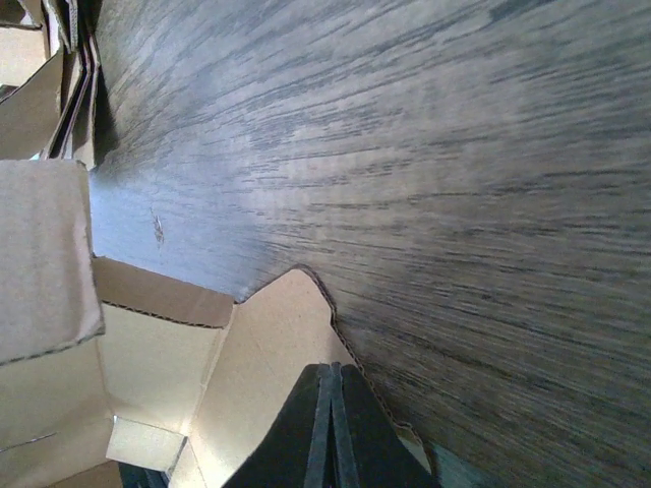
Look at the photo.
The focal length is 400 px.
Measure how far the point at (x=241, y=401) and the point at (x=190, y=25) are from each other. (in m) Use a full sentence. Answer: Taking depth into account, the point at (x=241, y=401) and the point at (x=190, y=25) are 0.136 metres apart.
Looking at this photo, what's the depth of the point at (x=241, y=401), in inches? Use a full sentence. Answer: The distance between the lens and the point at (x=241, y=401) is 6.1 inches.
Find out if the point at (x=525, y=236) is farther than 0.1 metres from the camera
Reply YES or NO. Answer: NO
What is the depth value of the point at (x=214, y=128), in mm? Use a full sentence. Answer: Relative to the camera, the point at (x=214, y=128) sits at a depth of 129 millimetres.
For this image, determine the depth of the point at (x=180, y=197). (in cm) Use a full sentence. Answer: In this image, the depth of the point at (x=180, y=197) is roughly 17.1 centimetres.
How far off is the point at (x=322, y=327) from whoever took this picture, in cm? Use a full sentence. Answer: The estimated depth of the point at (x=322, y=327) from the camera is 10.1 centimetres.
